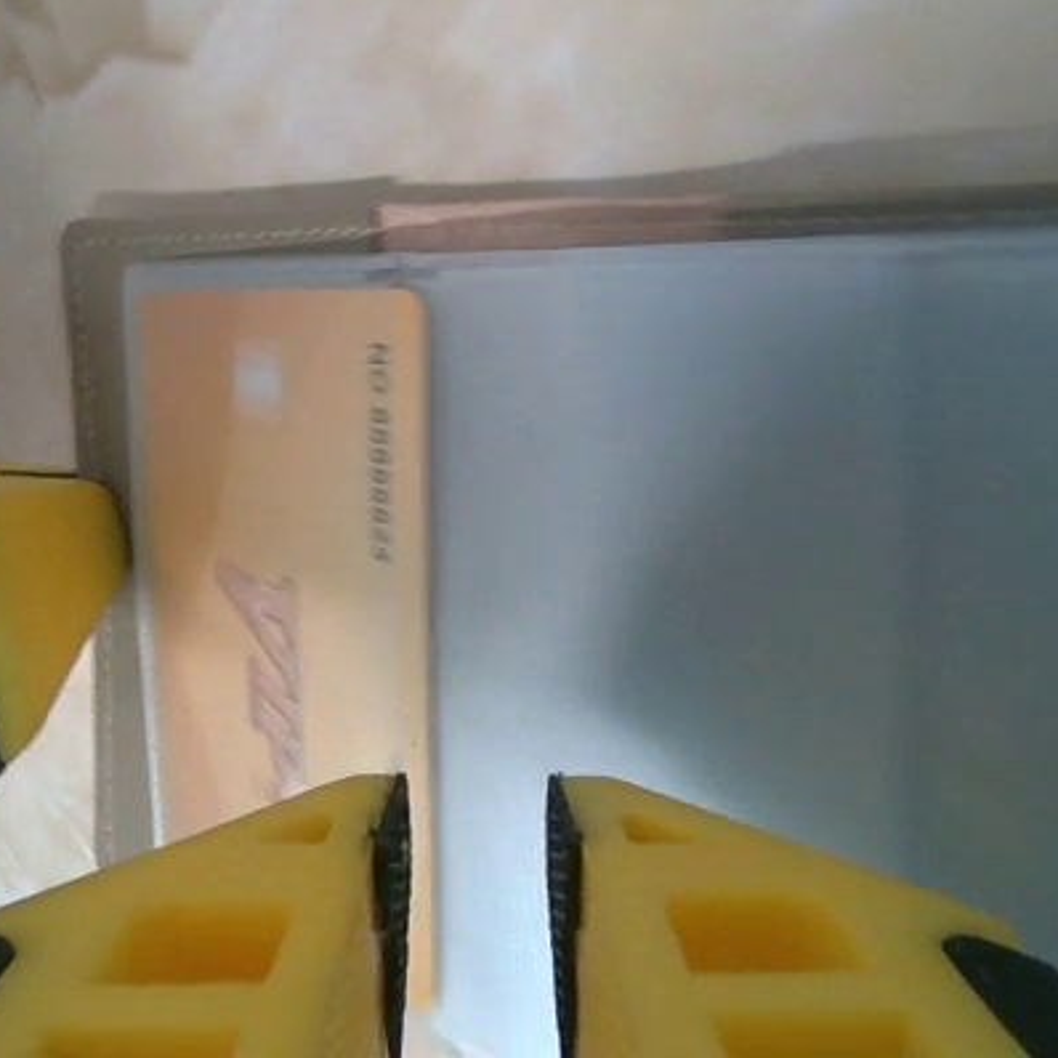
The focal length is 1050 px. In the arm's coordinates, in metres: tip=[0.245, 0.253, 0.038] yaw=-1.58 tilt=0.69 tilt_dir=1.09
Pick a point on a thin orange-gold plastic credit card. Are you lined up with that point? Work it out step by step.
Thin orange-gold plastic credit card: pixel (280, 418)
Spot straight below the gripper: (626, 721)
Error right in the image ≈ -0.053 m
Error up in the image ≈ 0.030 m
Image right, in the arm's axes = (cos(yaw), sin(yaw)) = (cos(-1.58), sin(-1.58)) = (-0.009, -1.000)
Image up, in the arm's axes = (-sin(yaw), cos(yaw)) = (1.000, -0.009)
Move = error right × image right + error up × image up = -0.053 × (-0.009, -1.000) + 0.030 × (1.000, -0.009) = (0.030, 0.053) m
New position = tip + move = (0.245, 0.253) + (0.030, 0.053) = (0.275, 0.306) m
Length of the move = √(0.030² + 0.053²) = 0.061 m
Lined up (within 0.02 m)? 0.061 ≥ 0.02, so no
